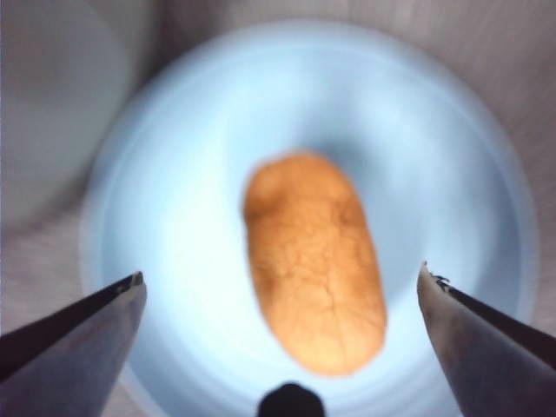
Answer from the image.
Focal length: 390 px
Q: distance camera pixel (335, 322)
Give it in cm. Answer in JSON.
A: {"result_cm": 15}
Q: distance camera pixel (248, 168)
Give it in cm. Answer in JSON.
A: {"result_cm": 21}
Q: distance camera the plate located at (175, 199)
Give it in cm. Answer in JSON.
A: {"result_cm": 21}
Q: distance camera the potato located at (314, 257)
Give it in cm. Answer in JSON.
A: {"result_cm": 15}
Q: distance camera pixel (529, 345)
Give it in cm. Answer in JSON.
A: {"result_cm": 9}
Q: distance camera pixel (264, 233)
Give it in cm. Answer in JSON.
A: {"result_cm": 16}
